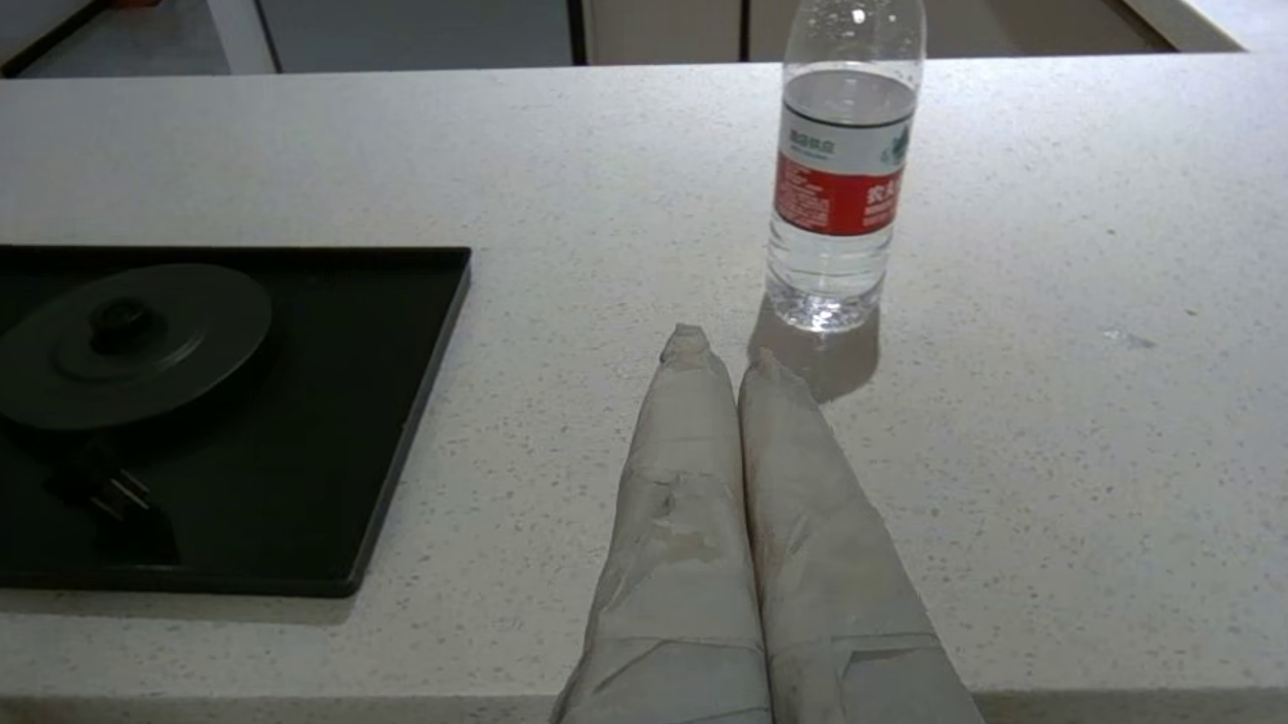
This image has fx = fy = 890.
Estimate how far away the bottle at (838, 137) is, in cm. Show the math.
Real size: about 5.9 cm
Edge pixels: (780, 131), (908, 146)
Size in pixels = sqrt((908 - 780)^2 + (146 - 131)^2) = 129 px
Distance from the camera = focal length * real size / size in pixels = 890 * 5.9 / 129 = 40.7 cm
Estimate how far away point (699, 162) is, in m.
0.603
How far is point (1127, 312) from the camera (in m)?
0.469
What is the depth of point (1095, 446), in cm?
40.0
